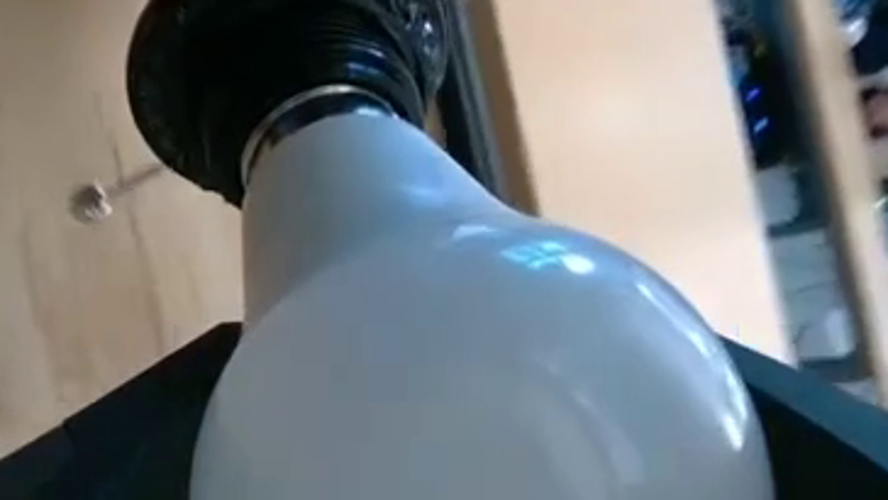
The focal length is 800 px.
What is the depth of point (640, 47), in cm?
84.7
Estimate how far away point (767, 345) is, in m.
1.055
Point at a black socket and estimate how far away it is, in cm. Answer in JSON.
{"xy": [240, 47], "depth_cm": 13.1}
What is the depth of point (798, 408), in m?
0.077
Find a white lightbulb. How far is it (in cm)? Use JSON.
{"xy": [479, 489], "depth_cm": 6.3}
